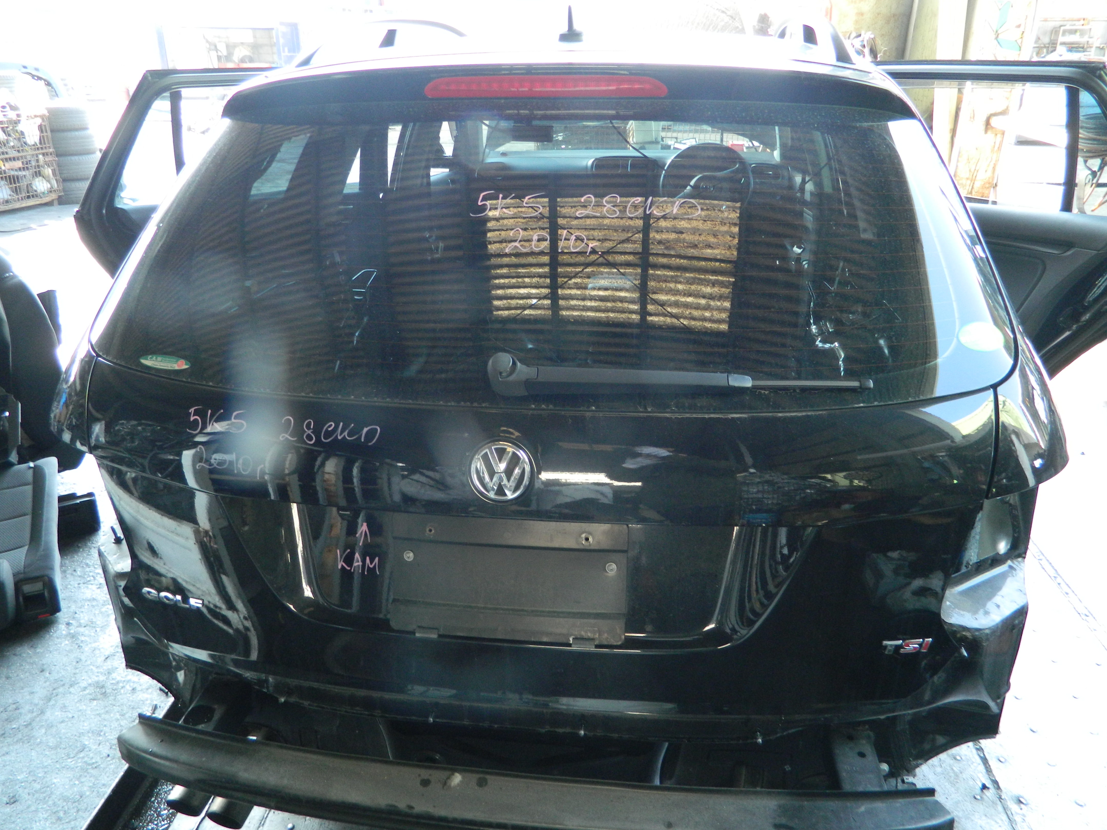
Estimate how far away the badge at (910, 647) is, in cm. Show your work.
Endpoints: (881, 644), (932, 640)
Physical size ~ 6.8 cm
Size in the image = sqrt((932 - 881)**2 + (644 - 640)**2) = 51 px
Focal length ~ 800 px
Depth = focal length * physical size / size in the image = 800 * 6.8 / 51 = 106.7 cm
